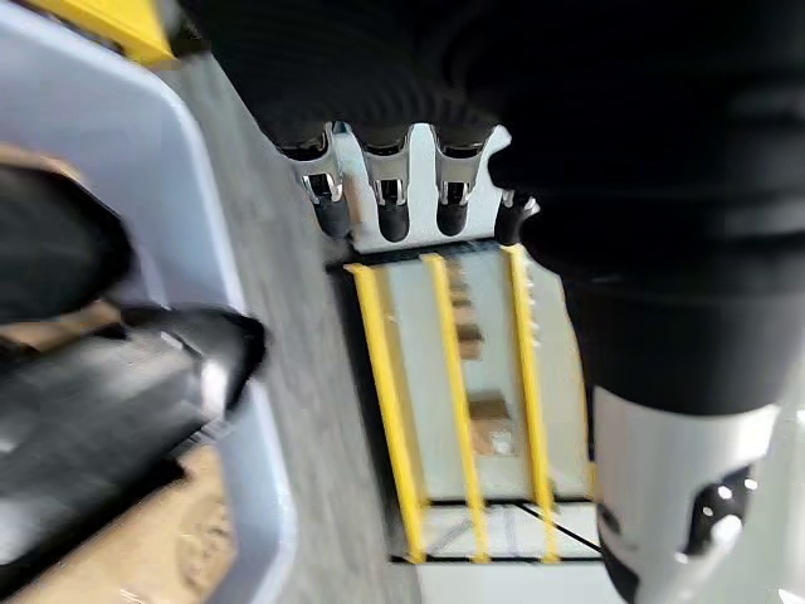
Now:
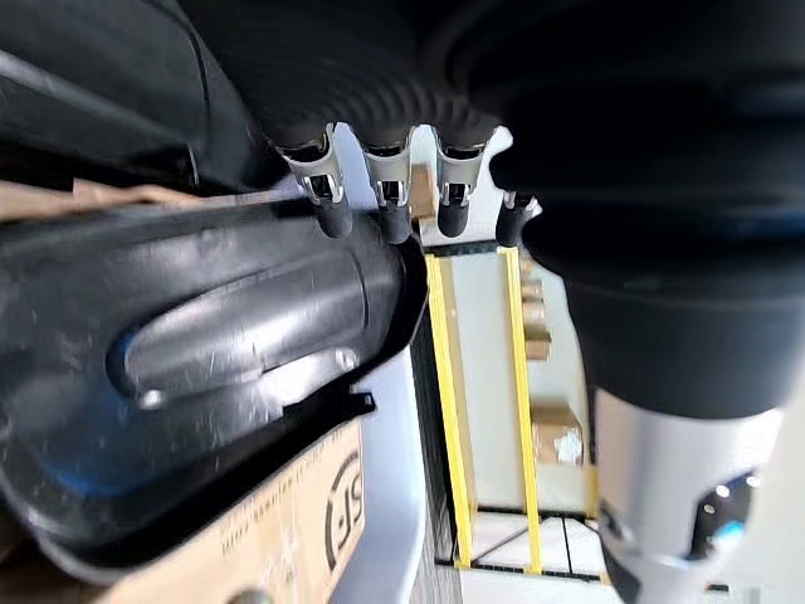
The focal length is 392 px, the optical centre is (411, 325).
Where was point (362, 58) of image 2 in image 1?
on the gripper
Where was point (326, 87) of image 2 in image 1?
on the gripper
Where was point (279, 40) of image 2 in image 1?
on the gripper
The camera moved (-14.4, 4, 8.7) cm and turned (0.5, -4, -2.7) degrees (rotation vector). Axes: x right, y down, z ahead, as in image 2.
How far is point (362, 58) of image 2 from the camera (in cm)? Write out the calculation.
Match in image 1: it moves with the camera, so can't triangulate
Depth by eye ≈ 7.3 cm
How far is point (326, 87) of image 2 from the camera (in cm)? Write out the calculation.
Match in image 1: it moves with the camera, so can't triangulate
Depth by eye ≈ 8.3 cm
